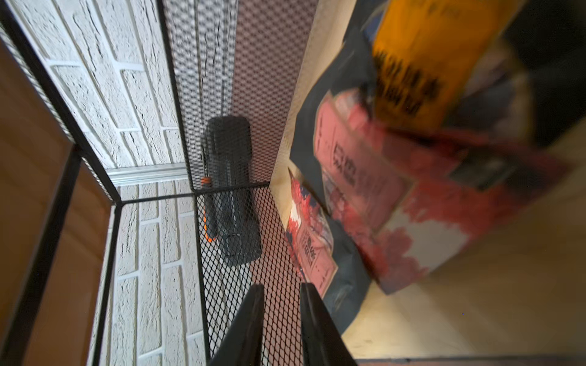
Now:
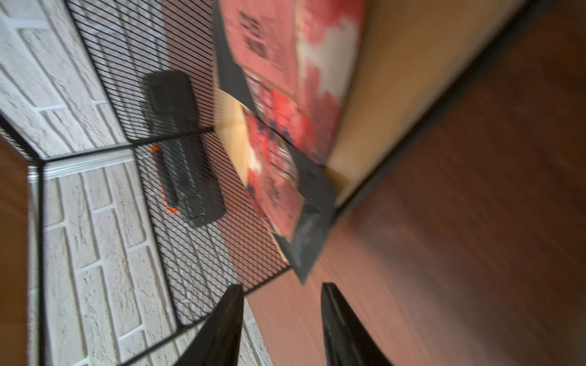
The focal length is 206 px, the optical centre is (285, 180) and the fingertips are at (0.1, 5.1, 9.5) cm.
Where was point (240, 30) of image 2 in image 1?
[331, 150]
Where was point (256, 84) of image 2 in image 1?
[332, 185]
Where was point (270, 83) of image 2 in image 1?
[348, 198]
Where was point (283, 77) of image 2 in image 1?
[366, 209]
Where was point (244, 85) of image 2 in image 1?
[319, 175]
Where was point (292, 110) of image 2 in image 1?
[365, 232]
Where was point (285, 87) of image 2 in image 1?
[365, 215]
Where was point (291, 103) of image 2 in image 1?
[366, 228]
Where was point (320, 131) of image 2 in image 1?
[392, 274]
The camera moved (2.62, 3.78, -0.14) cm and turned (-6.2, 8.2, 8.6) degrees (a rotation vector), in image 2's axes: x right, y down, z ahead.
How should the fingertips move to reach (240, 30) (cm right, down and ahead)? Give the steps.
Same point in image 1: (331, 150)
Lens distortion: small, but non-square pixels can throw off triangulation
Estimated depth ≈ 9.5 cm
Right of the camera ≈ -2.1 cm
Down from the camera ≈ -6.5 cm
Offset = (right, down, depth) - fingertips = (-2.1, -6.5, 9.5) - (0.1, 5.1, 9.5) = (-2.2, -11.6, 0.0) cm
If I closed now, would that point be between the fingertips? no
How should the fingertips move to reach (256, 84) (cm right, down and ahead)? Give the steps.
Same point in image 1: (332, 185)
Lens distortion: small, but non-square pixels can throw off triangulation
Estimated depth ≈ 10.6 cm
Right of the camera ≈ -1.5 cm
Down from the camera ≈ -4.6 cm
Offset = (right, down, depth) - fingertips = (-1.5, -4.6, 10.6) - (0.1, 5.1, 9.5) = (-1.6, -9.7, 1.1) cm
If I closed now, would that point be between the fingertips? no
